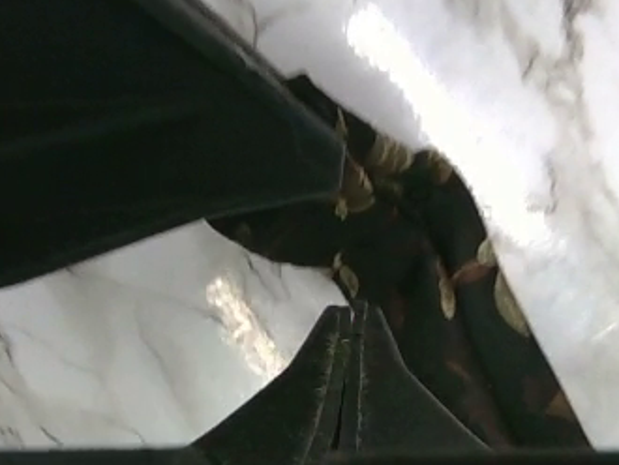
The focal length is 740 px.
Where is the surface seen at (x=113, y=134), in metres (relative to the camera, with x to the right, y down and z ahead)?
(-0.033, -0.017, 0.129)

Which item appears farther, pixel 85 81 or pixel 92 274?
pixel 92 274

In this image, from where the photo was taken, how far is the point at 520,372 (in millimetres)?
213

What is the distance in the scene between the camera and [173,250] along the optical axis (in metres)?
0.24

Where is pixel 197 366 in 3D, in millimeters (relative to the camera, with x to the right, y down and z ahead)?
(-35, 43, 240)

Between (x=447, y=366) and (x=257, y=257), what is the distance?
69 millimetres

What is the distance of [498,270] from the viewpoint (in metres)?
0.22

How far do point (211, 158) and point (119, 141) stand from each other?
0.058 feet

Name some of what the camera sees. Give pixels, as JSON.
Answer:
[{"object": "tie", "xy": [436, 263]}]

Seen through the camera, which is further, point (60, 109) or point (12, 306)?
point (12, 306)

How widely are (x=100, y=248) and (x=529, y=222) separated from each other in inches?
5.26

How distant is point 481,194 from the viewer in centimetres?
22.2

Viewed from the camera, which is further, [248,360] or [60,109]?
[248,360]

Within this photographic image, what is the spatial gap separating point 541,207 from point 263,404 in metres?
0.15

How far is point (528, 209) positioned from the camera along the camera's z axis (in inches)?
8.61

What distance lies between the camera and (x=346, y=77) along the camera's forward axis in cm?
23.5

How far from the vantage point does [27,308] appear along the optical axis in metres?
0.26

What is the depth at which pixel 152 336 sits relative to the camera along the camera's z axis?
24.4 centimetres
